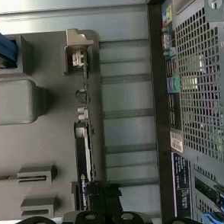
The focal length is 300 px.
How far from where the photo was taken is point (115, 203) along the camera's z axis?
0.435 ft

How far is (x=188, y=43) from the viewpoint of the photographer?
0.842 ft

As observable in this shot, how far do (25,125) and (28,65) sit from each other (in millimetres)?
67

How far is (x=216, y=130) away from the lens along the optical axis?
0.218 metres

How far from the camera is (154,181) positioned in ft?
1.129

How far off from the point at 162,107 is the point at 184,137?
0.163ft

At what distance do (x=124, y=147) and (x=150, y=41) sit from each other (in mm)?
120

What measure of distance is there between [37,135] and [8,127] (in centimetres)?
3.3

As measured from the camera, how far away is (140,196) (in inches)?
13.55

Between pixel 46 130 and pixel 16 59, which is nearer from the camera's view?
pixel 16 59

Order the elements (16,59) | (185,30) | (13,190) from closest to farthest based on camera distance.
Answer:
(185,30) → (16,59) → (13,190)

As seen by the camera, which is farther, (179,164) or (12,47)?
(179,164)

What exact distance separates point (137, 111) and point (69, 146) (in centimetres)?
8.5

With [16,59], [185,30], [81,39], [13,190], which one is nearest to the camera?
[81,39]

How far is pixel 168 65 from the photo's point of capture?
32.0cm

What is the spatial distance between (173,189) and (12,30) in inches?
9.85

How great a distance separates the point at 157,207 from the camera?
34.6 centimetres

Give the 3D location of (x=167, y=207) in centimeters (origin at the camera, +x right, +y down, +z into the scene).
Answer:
(6.0, 10.3, 33.5)

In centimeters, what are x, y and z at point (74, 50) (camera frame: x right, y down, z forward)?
(-3.2, -5.2, 25.2)

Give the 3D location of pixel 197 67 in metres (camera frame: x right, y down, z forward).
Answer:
(0.067, -0.036, 0.245)

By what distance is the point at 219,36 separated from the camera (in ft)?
0.659

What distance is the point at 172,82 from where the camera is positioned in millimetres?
310

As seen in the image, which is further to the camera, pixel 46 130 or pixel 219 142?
pixel 46 130
